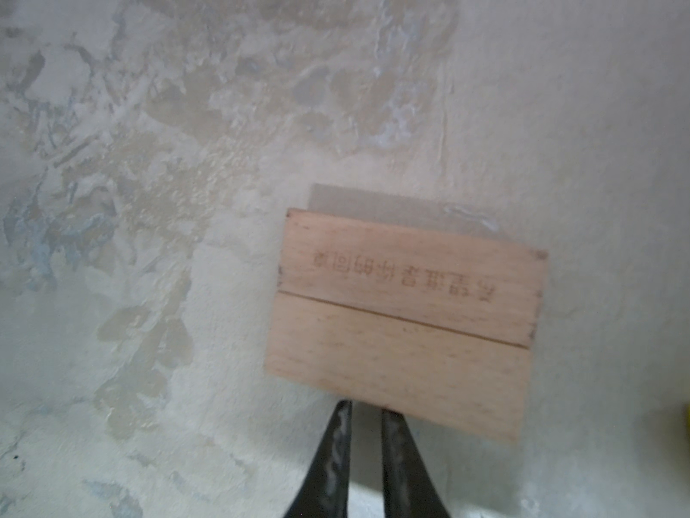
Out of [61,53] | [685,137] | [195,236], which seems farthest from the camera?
[61,53]

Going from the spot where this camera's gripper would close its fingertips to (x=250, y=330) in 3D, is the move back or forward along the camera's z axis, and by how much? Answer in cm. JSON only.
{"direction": "forward", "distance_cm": 1.9}

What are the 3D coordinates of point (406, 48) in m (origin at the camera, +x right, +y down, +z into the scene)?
(0.021, -0.066, 0.096)

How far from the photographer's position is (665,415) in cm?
7.6

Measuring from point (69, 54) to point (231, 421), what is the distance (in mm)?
166

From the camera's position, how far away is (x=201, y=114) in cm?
11.9

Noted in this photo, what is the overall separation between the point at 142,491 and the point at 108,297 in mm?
77

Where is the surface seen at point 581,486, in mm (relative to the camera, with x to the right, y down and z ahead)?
(70, 63, 82)

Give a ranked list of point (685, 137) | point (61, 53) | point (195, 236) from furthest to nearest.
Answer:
1. point (61, 53)
2. point (195, 236)
3. point (685, 137)

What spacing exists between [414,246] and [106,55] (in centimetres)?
15.5

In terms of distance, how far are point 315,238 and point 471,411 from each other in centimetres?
6.4

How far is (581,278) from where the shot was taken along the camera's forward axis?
81 mm

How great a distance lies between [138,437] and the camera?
0.129 m

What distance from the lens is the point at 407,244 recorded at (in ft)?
0.271

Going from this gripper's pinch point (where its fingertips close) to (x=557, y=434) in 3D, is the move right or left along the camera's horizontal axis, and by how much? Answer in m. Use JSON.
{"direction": "right", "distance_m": 0.058}

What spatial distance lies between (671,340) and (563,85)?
0.075 metres

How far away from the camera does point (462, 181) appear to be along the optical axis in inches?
3.58

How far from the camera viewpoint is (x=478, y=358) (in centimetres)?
7.7

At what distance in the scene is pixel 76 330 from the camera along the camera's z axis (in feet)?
0.456

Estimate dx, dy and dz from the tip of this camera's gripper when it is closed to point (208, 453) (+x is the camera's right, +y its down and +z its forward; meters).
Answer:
(-0.059, 0.022, 0.024)

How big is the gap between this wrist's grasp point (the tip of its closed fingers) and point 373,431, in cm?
0.9

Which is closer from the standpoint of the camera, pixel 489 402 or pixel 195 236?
pixel 489 402

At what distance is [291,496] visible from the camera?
0.358 ft

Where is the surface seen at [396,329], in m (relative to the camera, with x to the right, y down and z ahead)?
(0.015, 0.019, 0.084)

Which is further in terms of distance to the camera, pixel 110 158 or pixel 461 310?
pixel 110 158

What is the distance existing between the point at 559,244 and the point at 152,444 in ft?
0.548
